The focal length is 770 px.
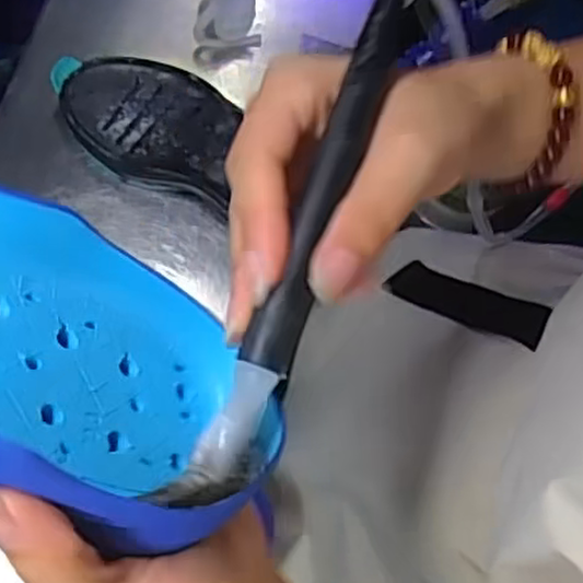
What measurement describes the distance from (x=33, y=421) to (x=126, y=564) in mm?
47

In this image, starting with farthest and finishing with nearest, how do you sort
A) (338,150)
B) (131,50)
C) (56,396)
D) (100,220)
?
1. (131,50)
2. (100,220)
3. (338,150)
4. (56,396)

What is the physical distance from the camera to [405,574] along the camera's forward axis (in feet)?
1.30

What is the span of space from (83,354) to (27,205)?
4.5cm

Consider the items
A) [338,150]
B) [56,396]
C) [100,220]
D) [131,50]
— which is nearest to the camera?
[56,396]

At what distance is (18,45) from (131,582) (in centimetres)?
58.4

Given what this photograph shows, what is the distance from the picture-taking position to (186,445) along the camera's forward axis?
0.757ft

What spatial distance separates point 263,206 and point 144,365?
0.199ft

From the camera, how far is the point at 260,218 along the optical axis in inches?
8.62

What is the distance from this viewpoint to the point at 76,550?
18.2 cm

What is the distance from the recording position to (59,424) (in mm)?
200

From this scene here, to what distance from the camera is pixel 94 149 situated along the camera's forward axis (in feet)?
1.74

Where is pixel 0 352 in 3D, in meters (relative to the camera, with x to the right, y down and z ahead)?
(-0.076, 0.016, 0.196)

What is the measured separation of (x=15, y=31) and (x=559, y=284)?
0.51 meters

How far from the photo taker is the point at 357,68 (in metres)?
0.24

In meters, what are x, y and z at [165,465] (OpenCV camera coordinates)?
(-0.037, 0.051, 0.222)

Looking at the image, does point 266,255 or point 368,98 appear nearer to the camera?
point 266,255

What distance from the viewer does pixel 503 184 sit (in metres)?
0.33

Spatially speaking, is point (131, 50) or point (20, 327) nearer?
point (20, 327)

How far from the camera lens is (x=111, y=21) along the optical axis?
1.923 feet

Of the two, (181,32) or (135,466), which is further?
(181,32)

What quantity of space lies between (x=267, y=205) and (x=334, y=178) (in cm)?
2.4

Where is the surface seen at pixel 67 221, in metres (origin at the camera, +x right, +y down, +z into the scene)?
(-0.062, -0.019, 0.209)
